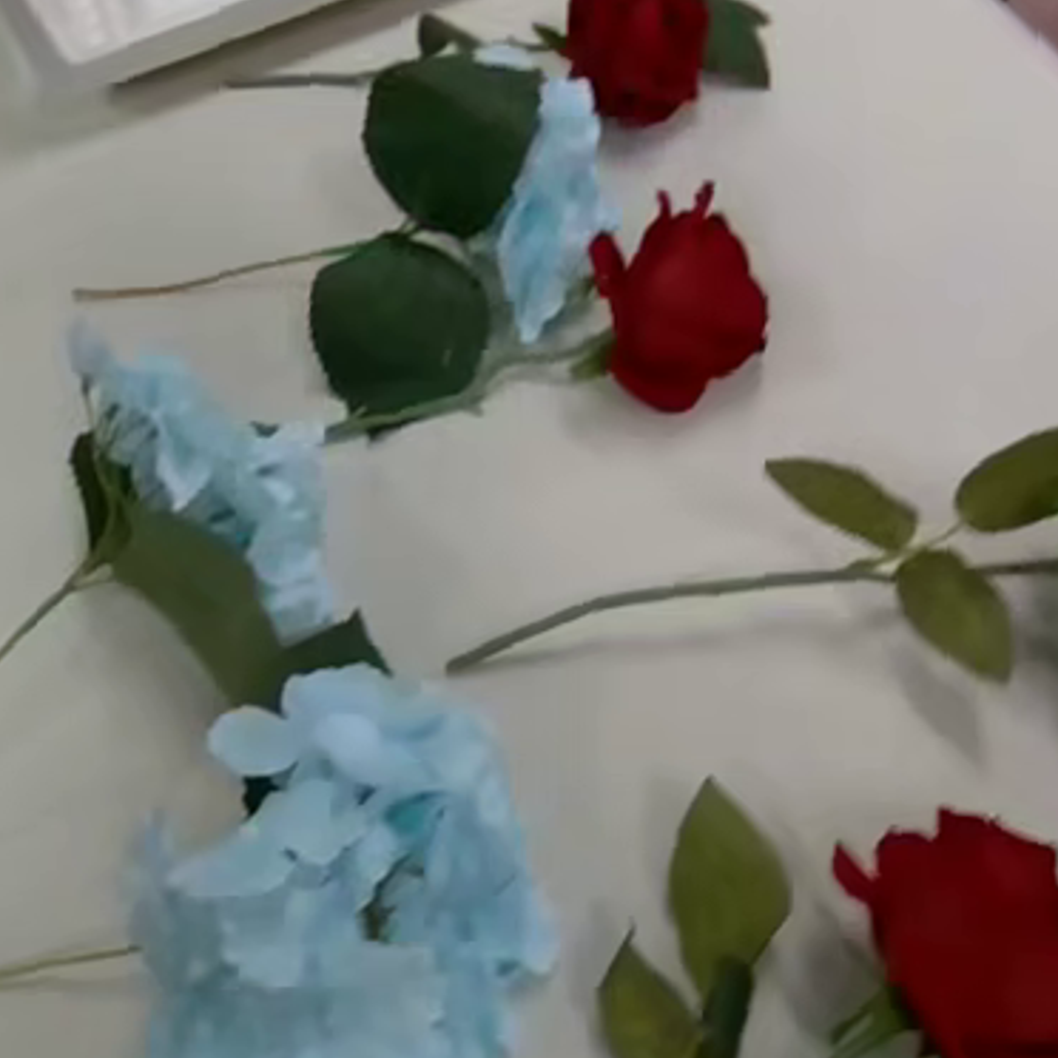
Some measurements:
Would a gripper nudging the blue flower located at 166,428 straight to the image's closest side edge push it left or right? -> Left.
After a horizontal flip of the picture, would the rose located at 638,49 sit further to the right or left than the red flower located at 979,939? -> Right.
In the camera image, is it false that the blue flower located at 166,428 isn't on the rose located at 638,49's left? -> Yes.
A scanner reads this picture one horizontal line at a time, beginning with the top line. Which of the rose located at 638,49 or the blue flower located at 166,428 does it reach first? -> The rose.
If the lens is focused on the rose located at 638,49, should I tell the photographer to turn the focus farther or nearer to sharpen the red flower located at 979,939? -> Nearer.
